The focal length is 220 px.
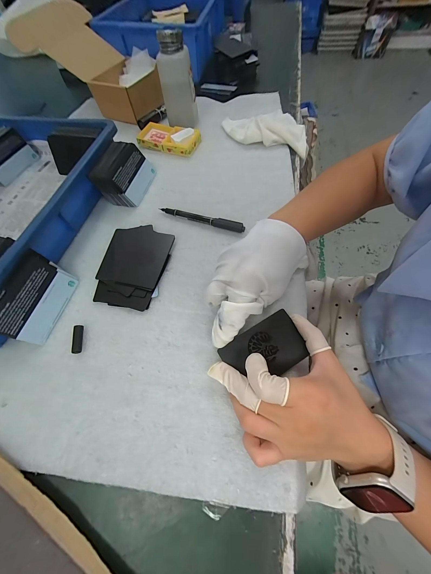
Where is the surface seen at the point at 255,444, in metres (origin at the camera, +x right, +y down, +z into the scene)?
(0.033, 0.130, 0.178)

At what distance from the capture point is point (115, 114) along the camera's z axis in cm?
45.3

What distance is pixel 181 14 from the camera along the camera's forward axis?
563 millimetres

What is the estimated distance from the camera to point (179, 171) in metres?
0.369

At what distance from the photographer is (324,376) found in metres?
0.185

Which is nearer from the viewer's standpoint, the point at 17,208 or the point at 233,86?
the point at 17,208

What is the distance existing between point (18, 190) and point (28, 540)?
18.02 inches

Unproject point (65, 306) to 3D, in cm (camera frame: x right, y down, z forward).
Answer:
(-18.8, 2.4, 27.1)

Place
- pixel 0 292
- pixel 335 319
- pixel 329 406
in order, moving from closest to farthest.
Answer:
pixel 329 406 → pixel 0 292 → pixel 335 319

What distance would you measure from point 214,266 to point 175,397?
15.9cm

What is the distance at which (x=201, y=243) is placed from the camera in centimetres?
30.2

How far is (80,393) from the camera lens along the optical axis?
0.223 m

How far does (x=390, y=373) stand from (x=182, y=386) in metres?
0.217

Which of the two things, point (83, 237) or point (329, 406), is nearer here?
point (329, 406)

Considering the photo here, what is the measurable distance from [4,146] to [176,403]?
19.70 inches

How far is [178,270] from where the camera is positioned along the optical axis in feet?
0.930

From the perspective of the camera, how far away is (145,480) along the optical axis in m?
0.189

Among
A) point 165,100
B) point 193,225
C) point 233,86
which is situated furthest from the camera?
point 233,86

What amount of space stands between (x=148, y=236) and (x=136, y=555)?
0.313 metres

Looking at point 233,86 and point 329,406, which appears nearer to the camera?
point 329,406

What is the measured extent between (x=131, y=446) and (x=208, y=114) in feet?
1.836

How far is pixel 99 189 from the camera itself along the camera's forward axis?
1.075ft

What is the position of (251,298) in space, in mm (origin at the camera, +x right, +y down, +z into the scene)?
(34, 11, 204)
